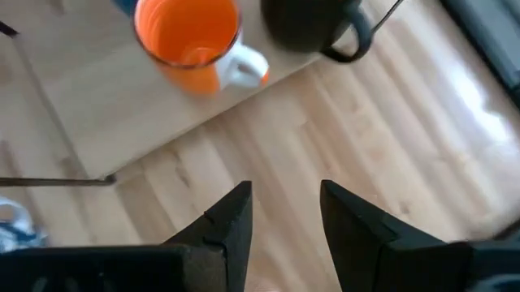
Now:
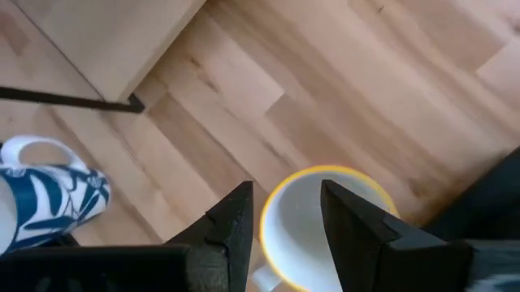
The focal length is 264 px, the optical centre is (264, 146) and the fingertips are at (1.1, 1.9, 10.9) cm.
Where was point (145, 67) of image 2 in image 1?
[137, 156]
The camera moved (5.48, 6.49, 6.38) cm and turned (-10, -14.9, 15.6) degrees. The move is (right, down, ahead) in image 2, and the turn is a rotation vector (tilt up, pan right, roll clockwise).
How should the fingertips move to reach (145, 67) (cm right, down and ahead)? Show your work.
Same point in image 1: (137, 156)
Lens distortion: small
With the camera's turn undone = (137, 156) rotated by (10, 14.9, -15.6) degrees = (214, 133)
Disparity in x = 214 - 145 = 69 px
Pixels from centre = 214 - 264 = -50 px
Depth = (focal length · move right - pixels from centre · move ahead) / disparity = (264 · 5.48 - (-50) · 6.38) / 69 = (1446.72 - (-319)) / 69 = 1765.72 / 69 = 25.6 cm
Right of the camera = (x - centre x) · depth / focal length = (145 - 264) · 25.6 / 264 = -11.5 cm
Down from the camera = (y - centre y) · depth / focal length = (67 - 146) · 25.6 / 264 = -7.7 cm
From the fingertips = (right, down, depth) - fingertips = (-11.5, -7.7, 25.6) - (1.1, 1.9, 10.9) = (-12.6, -9.6, 14.7) cm
Between the fingers? no
